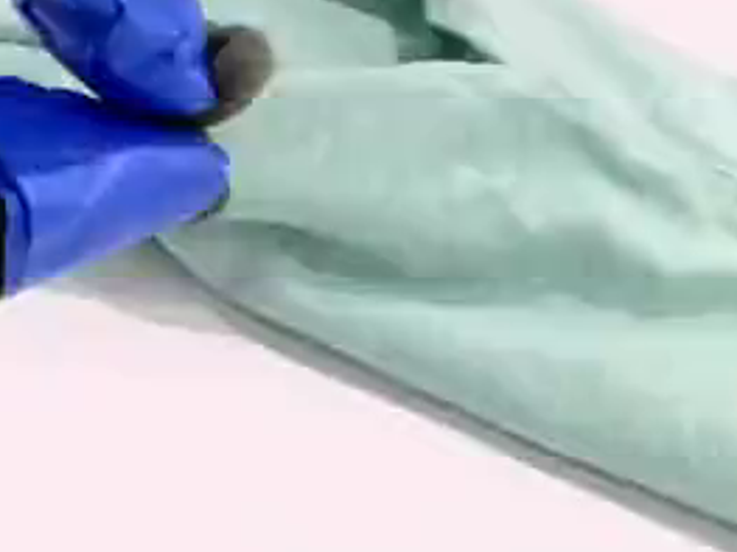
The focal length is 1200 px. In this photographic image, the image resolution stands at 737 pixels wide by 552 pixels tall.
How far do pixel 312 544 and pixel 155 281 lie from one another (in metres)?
0.064

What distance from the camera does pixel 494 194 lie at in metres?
0.192

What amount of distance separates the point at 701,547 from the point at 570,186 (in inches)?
2.54

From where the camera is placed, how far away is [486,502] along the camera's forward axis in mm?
165

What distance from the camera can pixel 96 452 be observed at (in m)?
0.170

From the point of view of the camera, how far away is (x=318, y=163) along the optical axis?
0.192m

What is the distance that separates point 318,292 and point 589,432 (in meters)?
0.048

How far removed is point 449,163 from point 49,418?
0.246 feet

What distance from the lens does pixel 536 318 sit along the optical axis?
0.187 metres

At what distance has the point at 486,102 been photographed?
0.197 m

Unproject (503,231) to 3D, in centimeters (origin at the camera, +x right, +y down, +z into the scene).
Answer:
(2.1, -0.8, 19.0)

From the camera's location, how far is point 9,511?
6.35 inches

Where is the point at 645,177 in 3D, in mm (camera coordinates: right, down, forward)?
(45, -18, 197)

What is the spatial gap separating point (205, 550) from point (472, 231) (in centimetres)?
6.7

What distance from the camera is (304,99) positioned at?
7.69 inches

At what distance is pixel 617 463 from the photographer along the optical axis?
0.171 meters

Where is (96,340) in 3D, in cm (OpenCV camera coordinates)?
(-4.2, 1.1, 18.9)
